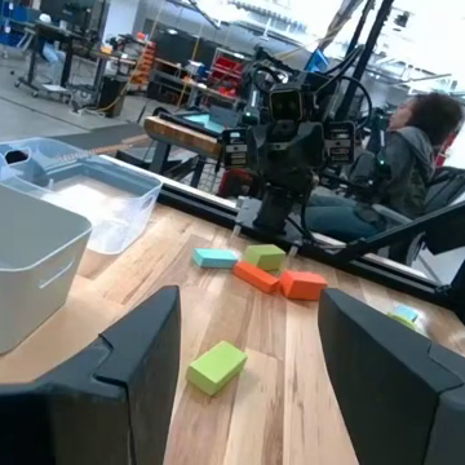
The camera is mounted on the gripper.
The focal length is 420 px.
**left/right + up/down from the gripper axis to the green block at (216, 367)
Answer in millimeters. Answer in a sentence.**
Move 17 millimetres to the left and 171 millimetres down.

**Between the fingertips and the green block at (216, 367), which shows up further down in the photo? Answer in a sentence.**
The green block at (216, 367) is further down in the photo.

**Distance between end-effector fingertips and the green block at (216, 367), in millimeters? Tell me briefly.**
Around 264 millimetres to the green block at (216, 367).

